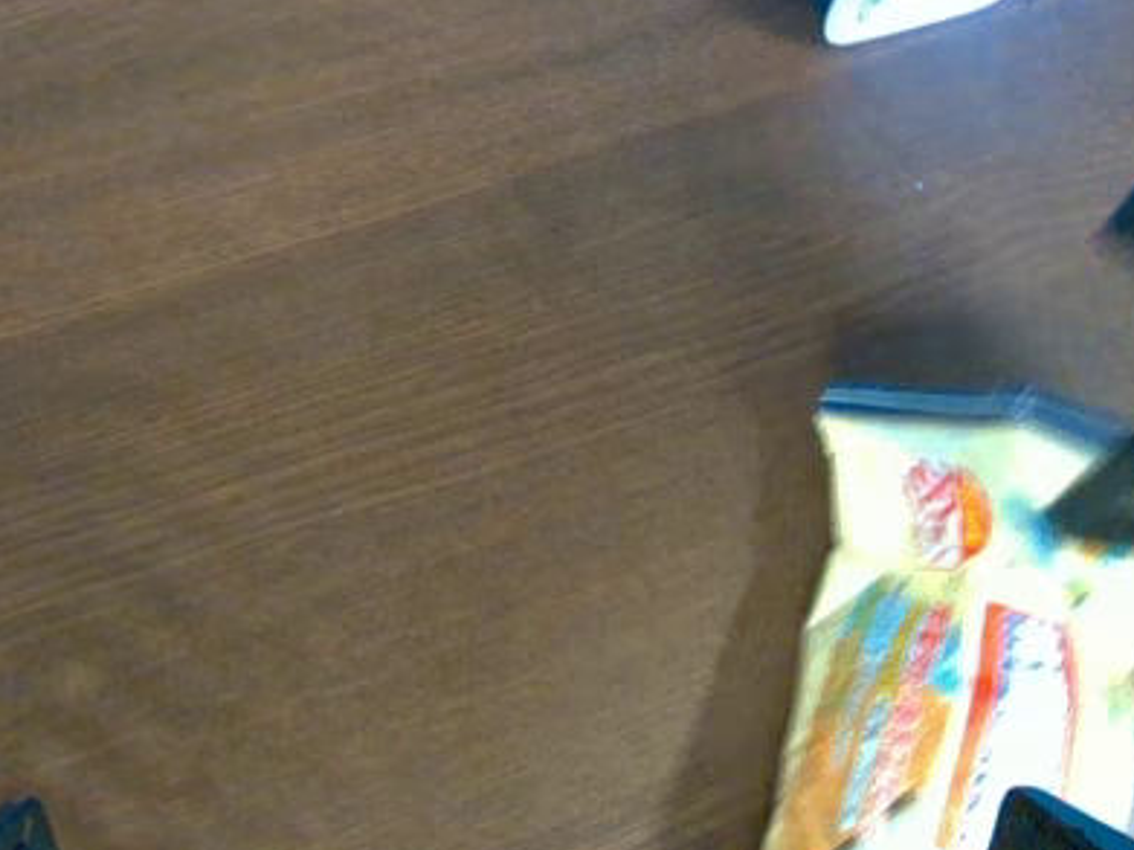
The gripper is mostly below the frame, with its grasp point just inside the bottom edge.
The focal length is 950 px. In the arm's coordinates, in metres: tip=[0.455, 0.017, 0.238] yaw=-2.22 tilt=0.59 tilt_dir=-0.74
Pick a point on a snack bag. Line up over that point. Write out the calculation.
Snack bag: pixel (981, 625)
Going straight down, the gripper lands at: (487, 696)
Error right in the image ~ 0.172 m
Error up in the image ~ 0.026 m
Image right, in the arm's axes = (cos(yaw), sin(yaw)) = (cos(-2.22), sin(-2.22)) = (-0.605, -0.797)
Image up, in the arm's axes = (-sin(yaw), cos(yaw)) = (0.797, -0.605)
Move = error right * image right + error up * image up = 0.172 * (-0.605, -0.797) + 0.026 * (0.797, -0.605) = (-0.083, -0.153) m
New position = tip + move = (0.455, 0.017) + (-0.083, -0.153) = (0.372, -0.136) m
Distance to move = sqrt((-0.083)**2 + (-0.153)**2) = 0.174 m
Lined up before the move (within 0.02 m)? 0.174 >= 0.02, so no
